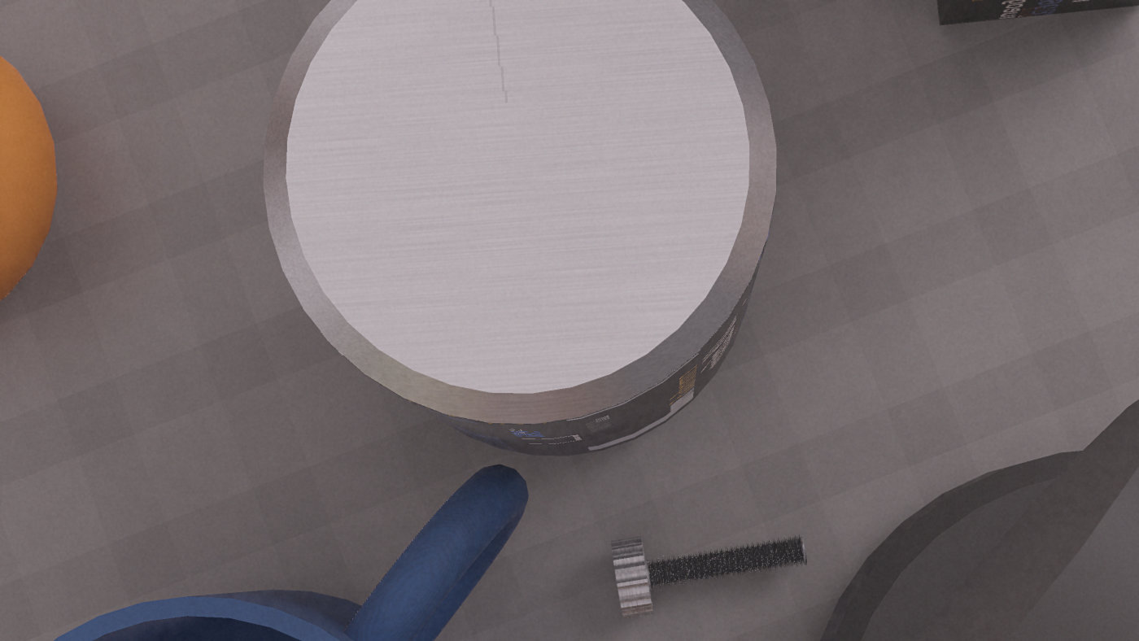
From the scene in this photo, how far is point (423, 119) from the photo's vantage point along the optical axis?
0.322m

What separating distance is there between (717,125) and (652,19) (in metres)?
0.018

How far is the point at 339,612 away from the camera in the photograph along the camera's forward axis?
1.284 feet

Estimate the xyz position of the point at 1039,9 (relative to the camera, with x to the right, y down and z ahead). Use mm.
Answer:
(88, -58, 425)

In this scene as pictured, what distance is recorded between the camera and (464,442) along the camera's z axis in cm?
42.8

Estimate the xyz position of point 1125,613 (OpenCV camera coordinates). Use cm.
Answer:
(6.6, 3.5, 27.1)

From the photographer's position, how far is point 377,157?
32.2 centimetres

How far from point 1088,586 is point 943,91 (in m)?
0.177

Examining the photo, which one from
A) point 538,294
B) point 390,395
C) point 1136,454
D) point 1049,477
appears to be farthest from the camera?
point 390,395

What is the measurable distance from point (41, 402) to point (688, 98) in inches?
6.64

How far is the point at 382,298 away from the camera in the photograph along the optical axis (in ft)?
1.050

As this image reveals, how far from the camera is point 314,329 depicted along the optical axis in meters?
0.431

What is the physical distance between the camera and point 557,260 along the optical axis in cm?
31.9

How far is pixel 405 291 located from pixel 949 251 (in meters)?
0.143

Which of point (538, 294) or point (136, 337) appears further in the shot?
point (136, 337)

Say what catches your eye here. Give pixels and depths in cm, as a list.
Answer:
- can (525,206): 32.0 cm

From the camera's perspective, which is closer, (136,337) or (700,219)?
(700,219)

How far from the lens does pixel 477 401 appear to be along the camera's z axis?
12.57 inches
